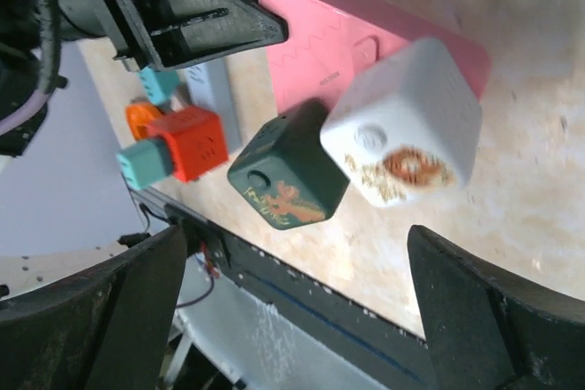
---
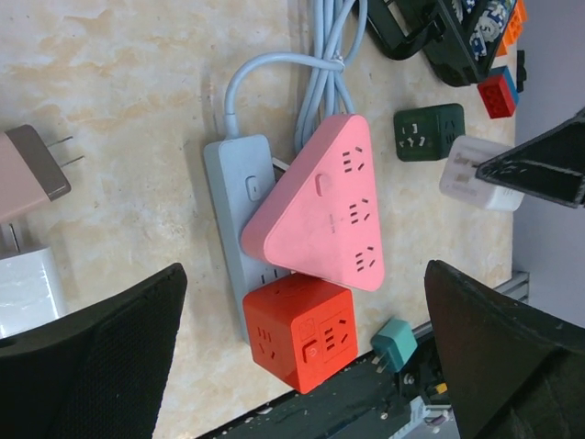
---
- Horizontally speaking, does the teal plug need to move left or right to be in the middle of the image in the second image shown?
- Left
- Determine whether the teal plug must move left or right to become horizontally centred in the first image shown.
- Right
